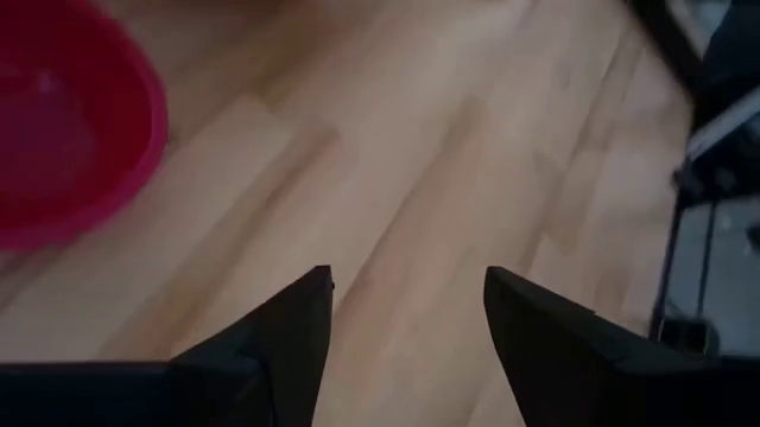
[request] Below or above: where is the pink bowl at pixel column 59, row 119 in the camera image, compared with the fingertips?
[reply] Above
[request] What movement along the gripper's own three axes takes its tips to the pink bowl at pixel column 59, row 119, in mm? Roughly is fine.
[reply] Left by 178 mm, up by 36 mm, forward by 106 mm
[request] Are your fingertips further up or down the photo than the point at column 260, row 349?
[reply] Up
